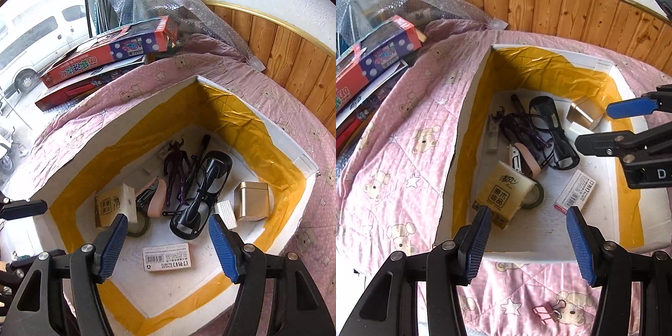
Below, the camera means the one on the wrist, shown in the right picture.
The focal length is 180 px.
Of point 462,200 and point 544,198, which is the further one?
point 544,198

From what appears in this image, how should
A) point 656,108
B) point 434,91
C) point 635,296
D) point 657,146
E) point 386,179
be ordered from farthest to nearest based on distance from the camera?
point 434,91, point 386,179, point 635,296, point 656,108, point 657,146

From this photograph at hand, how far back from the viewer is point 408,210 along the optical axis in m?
0.26

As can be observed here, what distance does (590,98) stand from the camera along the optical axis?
0.33 meters

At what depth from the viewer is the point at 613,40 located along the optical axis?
448 mm

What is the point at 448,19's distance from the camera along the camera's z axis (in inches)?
18.06

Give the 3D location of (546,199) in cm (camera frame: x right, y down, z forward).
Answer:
(6.2, 4.7, 26.3)

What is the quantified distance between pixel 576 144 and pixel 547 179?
0.454 ft

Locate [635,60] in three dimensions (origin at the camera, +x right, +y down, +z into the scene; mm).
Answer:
(472, -403, 459)

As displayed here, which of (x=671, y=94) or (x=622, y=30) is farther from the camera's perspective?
(x=622, y=30)

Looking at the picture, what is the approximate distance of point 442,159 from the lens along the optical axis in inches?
11.79

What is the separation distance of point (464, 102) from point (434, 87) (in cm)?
25.9

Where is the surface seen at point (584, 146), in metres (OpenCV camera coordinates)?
(0.065, -0.017, 0.138)

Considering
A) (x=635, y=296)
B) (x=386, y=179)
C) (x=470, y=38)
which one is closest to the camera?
(x=635, y=296)

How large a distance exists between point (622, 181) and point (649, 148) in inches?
7.36

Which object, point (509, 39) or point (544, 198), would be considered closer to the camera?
point (544, 198)

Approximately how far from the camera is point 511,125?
12.07 inches

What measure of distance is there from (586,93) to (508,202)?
0.872 ft

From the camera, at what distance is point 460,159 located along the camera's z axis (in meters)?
0.20

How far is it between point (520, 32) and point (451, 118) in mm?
435

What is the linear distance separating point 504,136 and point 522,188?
0.12 metres

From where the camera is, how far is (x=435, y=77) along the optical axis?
0.40m

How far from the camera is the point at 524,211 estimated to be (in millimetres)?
256
